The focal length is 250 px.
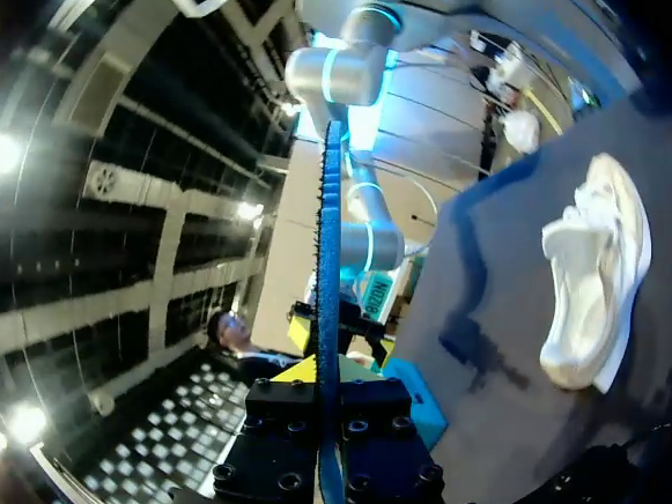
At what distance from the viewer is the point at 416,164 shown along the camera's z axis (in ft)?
6.854

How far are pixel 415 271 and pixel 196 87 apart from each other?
5.434 metres

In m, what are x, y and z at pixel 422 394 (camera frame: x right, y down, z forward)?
(0.227, 0.364, 0.523)

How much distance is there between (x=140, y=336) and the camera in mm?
4278

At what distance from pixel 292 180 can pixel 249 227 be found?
5.599m

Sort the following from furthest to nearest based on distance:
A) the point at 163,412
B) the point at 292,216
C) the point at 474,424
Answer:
the point at 163,412 → the point at 292,216 → the point at 474,424

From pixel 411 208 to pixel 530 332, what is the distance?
1.932 metres

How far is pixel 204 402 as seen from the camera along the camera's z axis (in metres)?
5.515

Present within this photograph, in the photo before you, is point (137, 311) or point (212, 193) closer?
point (137, 311)

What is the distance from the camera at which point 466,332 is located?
1.687 feet

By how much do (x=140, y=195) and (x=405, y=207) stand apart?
4.730m

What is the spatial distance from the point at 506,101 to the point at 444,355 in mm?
2344

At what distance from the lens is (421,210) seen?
6.944 ft

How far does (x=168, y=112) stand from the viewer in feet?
11.123

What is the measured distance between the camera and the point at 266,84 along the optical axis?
5539 mm

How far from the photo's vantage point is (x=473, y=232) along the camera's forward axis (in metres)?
0.659

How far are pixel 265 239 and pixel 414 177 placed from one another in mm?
6088

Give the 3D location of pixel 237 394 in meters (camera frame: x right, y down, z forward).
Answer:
(-3.128, 4.548, 6.394)

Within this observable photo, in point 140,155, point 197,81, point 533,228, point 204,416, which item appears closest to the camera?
point 533,228

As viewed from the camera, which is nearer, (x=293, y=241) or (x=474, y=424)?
(x=474, y=424)

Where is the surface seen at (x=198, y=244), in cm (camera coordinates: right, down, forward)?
(-355.2, -22.5, 562.1)

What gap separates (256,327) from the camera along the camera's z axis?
107.10 inches

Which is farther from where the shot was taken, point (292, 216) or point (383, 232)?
point (292, 216)
